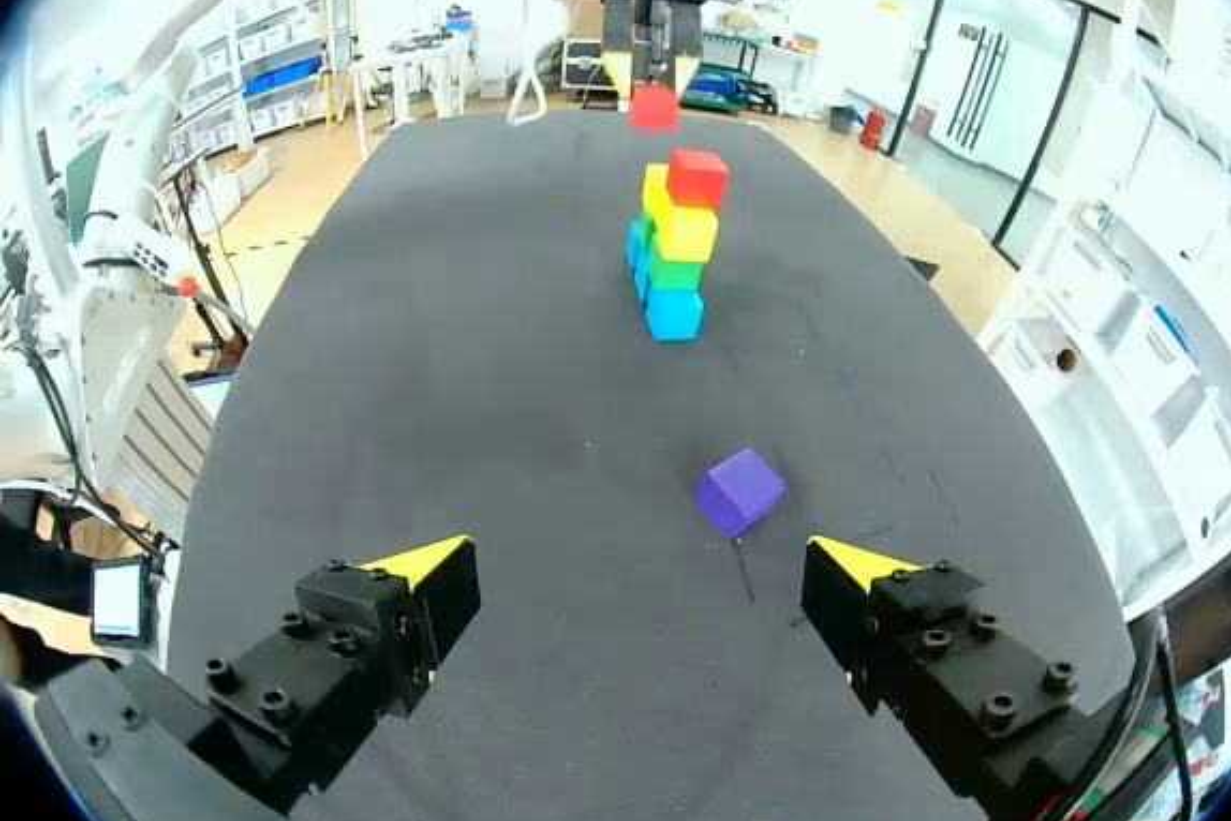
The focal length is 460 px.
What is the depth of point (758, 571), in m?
0.213
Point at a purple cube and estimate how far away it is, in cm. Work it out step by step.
Pixel: (738, 489)
Endpoints: (711, 522), (768, 465)
Apparent size = √((768 - 711)² + (522 - 465)²) = 81 px
Real size ≈ 4.0 cm
Distance from the camera = focal length × real size / apparent size = 460 × 4.0 / 81 = 22.7 cm
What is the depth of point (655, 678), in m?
0.171
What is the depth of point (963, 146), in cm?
282.7
